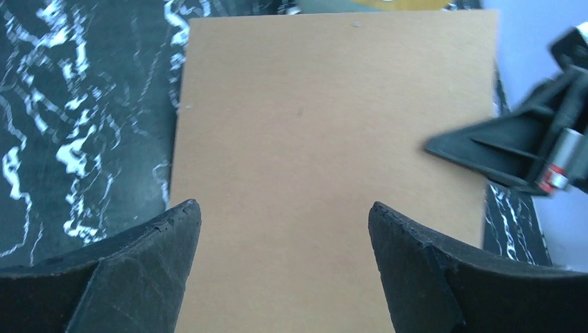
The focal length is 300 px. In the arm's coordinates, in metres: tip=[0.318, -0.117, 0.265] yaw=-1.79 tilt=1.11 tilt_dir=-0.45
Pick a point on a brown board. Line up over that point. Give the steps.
Brown board: at (321, 93)
Where the gripper would land: (213, 215)
Error right in the picture ≈ 0.082 m
Error up in the picture ≈ 0.115 m
Picture right, in the arm's axes = (cos(yaw), sin(yaw)) = (cos(-1.79), sin(-1.79)) = (-0.217, -0.976)
Picture up, in the arm's axes = (-sin(yaw), cos(yaw)) = (0.976, -0.217)
Move = error right * picture right + error up * picture up = 0.082 * (-0.217, -0.976) + 0.115 * (0.976, -0.217) = (0.094, -0.105) m
Target = tip + move = (0.318, -0.117) + (0.094, -0.105) = (0.412, -0.222) m
Distance to move = sqrt(0.094^2 + (-0.105)^2) = 0.141 m
Lined up to begin with (within 0.02 m)? 0.141 >= 0.02, so no
